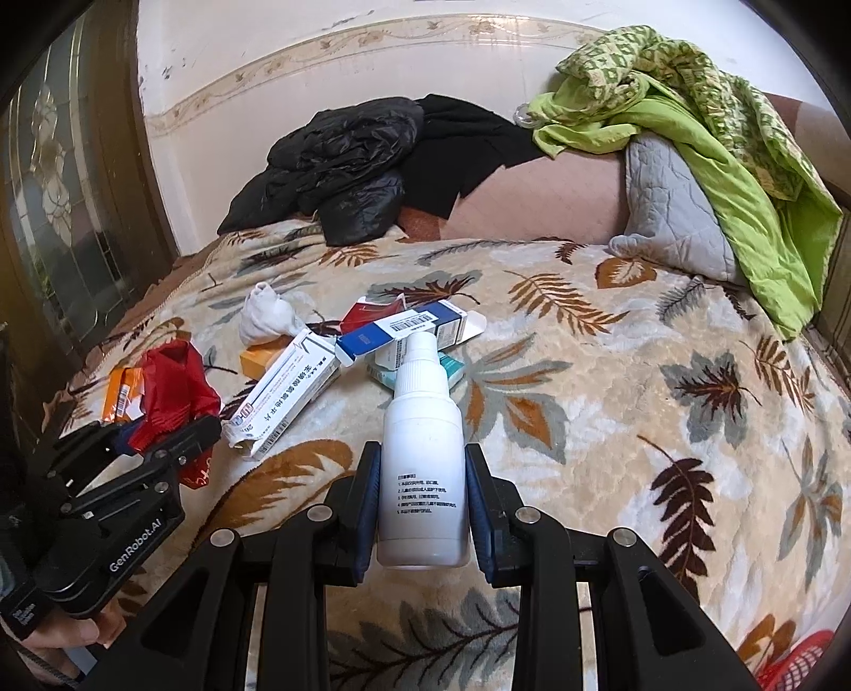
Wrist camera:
I'm trying to figure out if the long white medicine box or the white spray bottle is closer to the camera. Which?
The white spray bottle, by the look of it.
